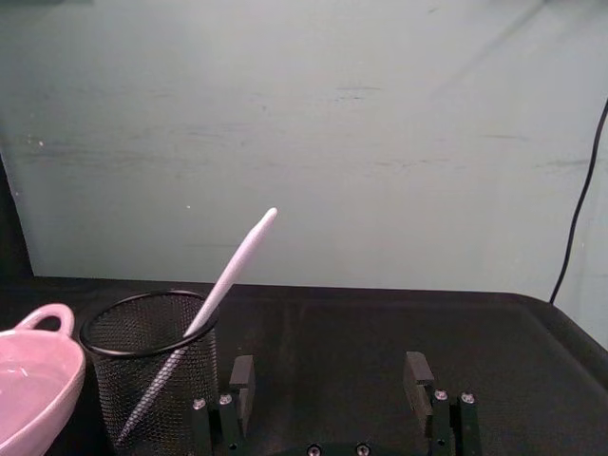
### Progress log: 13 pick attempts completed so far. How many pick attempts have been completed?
13 pick attempts

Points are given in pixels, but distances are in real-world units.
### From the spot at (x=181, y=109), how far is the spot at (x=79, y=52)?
Straight line: 239 mm.

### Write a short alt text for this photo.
A pale stick leans in a black mesh cup next to a pink dish on a dark surface, with a gripper's jaws at the bottom edge.

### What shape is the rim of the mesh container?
The rim of the mesh container is round.

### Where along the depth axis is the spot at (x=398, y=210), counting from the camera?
I'd say 815 mm.

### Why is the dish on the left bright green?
The dish on the left isn't green; it is pink.

